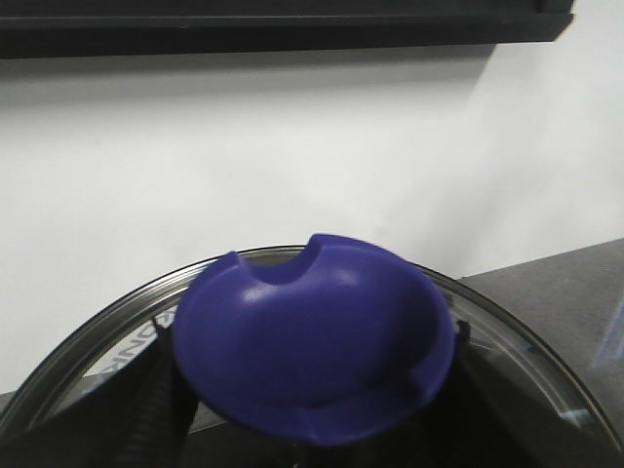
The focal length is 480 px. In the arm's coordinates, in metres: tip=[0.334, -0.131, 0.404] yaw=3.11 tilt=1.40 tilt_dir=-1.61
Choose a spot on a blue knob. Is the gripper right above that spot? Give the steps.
Blue knob: at (312, 336)
Going straight down, the gripper lands at: (310, 351)
Offset right in the picture ≈ 0.000 m
Offset up in the picture ≈ -0.004 m
Picture right, in the arm's axes = (cos(yaw), sin(yaw)) = (cos(3.11), sin(3.11)) = (-1.000, 0.032)
Picture up, in the arm's axes = (-sin(yaw), cos(yaw)) = (-0.032, -1.000)
Move = offset right · picture right + offset up · picture up = 0.000 · (-1.000, 0.032) + (-0.004) · (-0.032, -1.000) = (0.000, 0.004) m
New position = tip + move = (0.334, -0.131) + (0.000, 0.004) = (0.334, -0.127) m
Length of the move = √(0.000² + 0.004²) = 0.004 m
Lined up (within 0.02 m)? 0.004 < 0.02, so yes
